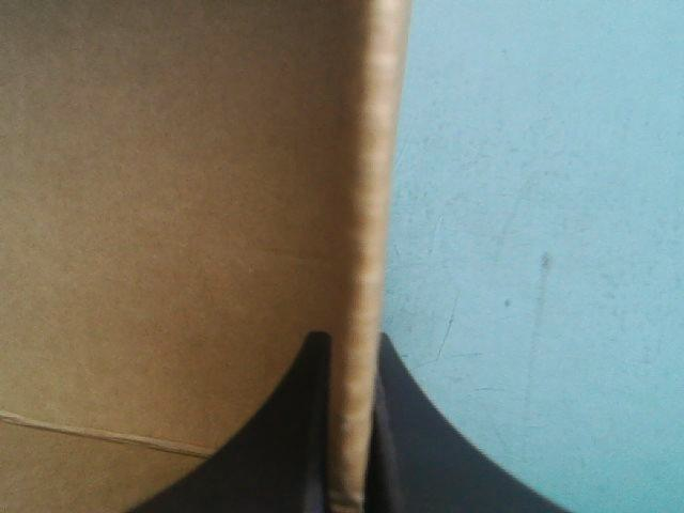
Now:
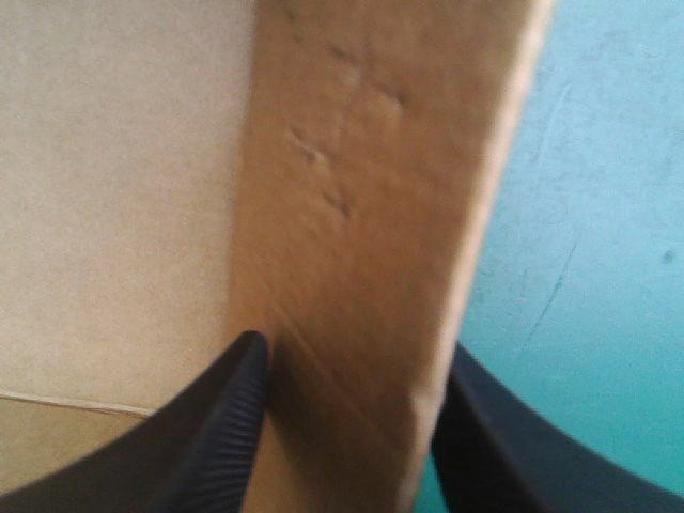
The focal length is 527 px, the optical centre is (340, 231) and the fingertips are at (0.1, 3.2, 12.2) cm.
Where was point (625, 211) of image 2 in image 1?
[481, 278]
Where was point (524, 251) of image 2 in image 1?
[430, 301]
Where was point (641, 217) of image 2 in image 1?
[489, 282]
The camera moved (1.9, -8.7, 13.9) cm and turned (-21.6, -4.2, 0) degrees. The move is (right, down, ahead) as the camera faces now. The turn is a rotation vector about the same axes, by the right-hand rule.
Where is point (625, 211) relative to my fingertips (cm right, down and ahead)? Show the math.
In image 1: (481, 278)
Lens distortion: small
Corrected for the turn = (481, 278) rotated by (21.6, 4.2, 0) degrees = (530, 73)
Disparity in y = 73 - 211 = -138 px
Pixels from centre = 73 - 231 = -158 px
Depth = (focal length * move down - pixels from centre * move ahead) / disparity = (527 * (-8.7) - (-158) * 13.9) / (-138) = (-4584.9 - (-2196.2)) / (-138) = -2388.7 / (-138) = 17.3 cm
Right of the camera = (x - centre x) * depth / focal length = (625 - 340) * 17.3 / 527 = 9.4 cm
Down from the camera = (y - centre y) * depth / focal length = (211 - 231) * 17.3 / 527 = -0.7 cm
Offset = (right, down, depth) - fingertips = (9.4, -0.7, 17.3) - (0.1, 3.2, 12.2) = (9.3, -3.9, 5.1) cm
Between the fingers? no
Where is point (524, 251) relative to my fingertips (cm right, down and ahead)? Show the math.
In image 1: (430, 301)
Lens distortion: small
Corrected for the turn = (430, 301) rotated by (21.6, 4.2, 0) degrees = (473, 99)
Disparity in y = 99 - 251 = -152 px
Pixels from centre = 99 - 231 = -132 px
Depth = (focal length * move down - pixels from centre * move ahead) / disparity = (527 * (-8.7) - (-132) * 13.9) / (-152) = (-4584.9 - (-1834.8)) / (-152) = -2750.1 / (-152) = 18.1 cm
Right of the camera = (x - centre x) * depth / focal length = (524 - 340) * 18.1 / 527 = 6.3 cm
Down from the camera = (y - centre y) * depth / focal length = (251 - 231) * 18.1 / 527 = 0.7 cm
Offset = (right, down, depth) - fingertips = (6.3, 0.7, 18.1) - (0.1, 3.2, 12.2) = (6.2, -2.5, 5.9) cm
Between the fingers? no
